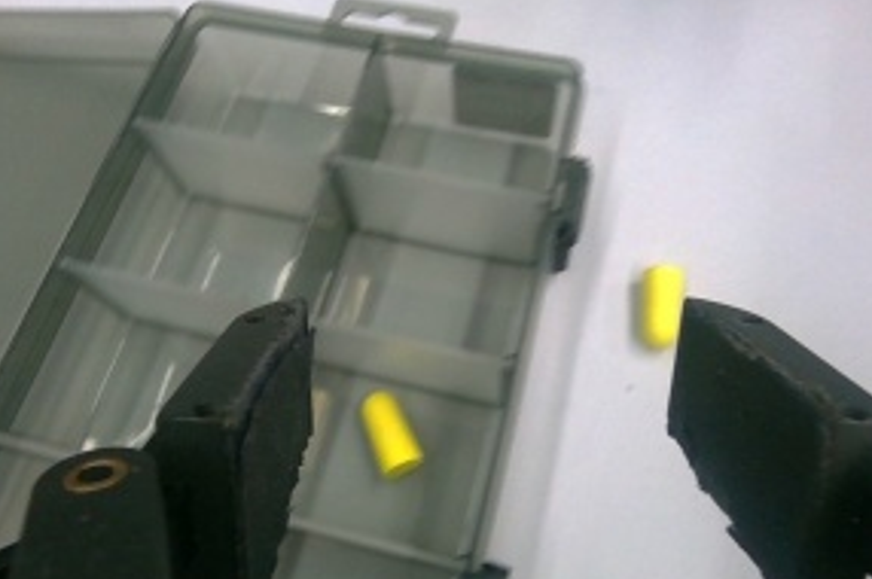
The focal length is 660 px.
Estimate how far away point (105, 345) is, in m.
0.215
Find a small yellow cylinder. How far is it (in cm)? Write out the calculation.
Location: (397, 452)
Edges: (370, 394), (406, 474)
Size in pixels = √((406 - 370)² + (474 - 394)²) = 88 px
Actual size ≈ 2.5 cm
Depth = focal length × actual size / size in pixels = 660 × 2.5 / 88 = 18.8 cm
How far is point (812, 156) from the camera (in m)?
0.232
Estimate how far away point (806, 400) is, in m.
0.071
